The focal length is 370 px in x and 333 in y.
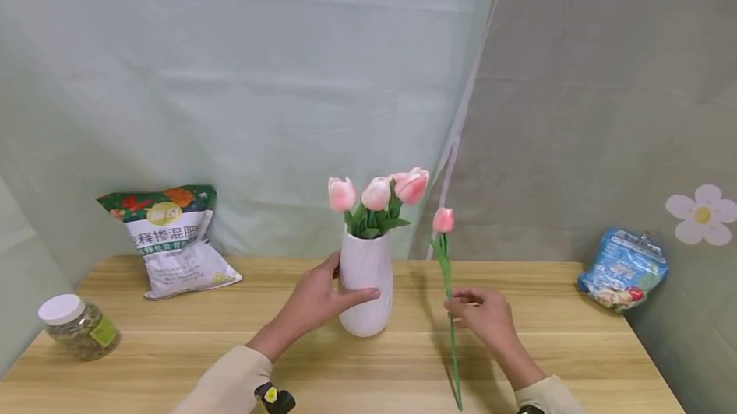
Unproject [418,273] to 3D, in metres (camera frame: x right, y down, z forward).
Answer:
(0.100, 0.148, 0.725)

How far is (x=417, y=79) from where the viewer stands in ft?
1.734

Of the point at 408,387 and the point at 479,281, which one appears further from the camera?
the point at 479,281

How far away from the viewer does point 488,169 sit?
62.3 cm

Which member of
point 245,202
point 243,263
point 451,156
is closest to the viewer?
point 451,156

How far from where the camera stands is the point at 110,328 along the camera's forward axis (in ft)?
1.850

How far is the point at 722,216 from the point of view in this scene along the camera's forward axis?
1.687 feet

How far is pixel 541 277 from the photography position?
72.6 centimetres

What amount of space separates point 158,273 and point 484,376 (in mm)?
565

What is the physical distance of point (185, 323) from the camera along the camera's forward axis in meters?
0.623

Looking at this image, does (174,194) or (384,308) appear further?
(174,194)

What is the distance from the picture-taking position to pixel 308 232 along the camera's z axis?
70.9 centimetres

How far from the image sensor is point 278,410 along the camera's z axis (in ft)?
1.381

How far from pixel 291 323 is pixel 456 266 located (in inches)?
16.05

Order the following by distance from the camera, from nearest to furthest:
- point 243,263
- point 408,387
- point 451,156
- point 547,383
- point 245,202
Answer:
1. point 547,383
2. point 408,387
3. point 451,156
4. point 245,202
5. point 243,263

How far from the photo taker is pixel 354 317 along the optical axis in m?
0.549

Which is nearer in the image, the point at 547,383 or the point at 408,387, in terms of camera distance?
the point at 547,383

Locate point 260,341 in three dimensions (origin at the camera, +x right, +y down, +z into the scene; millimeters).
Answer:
(-129, 177, 434)

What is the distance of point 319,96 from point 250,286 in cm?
39.9

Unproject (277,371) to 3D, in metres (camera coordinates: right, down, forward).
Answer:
(-0.140, 0.280, 0.554)

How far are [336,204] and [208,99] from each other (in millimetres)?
285

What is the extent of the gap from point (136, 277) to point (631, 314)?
0.957m

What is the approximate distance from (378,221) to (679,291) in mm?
566
